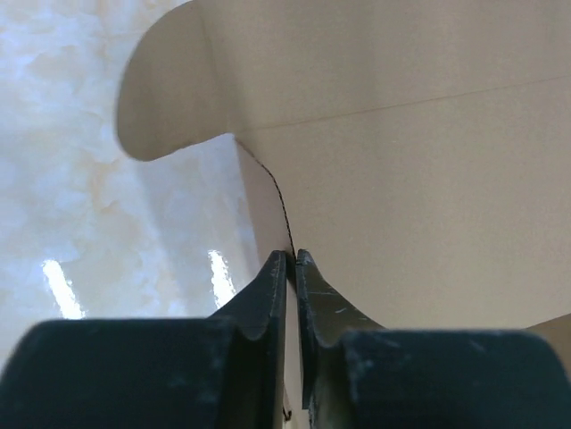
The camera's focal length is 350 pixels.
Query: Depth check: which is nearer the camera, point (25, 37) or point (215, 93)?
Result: point (215, 93)
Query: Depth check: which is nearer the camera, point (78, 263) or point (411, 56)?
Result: point (411, 56)
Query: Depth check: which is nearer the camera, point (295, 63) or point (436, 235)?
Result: point (295, 63)
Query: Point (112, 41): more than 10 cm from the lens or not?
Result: Yes.
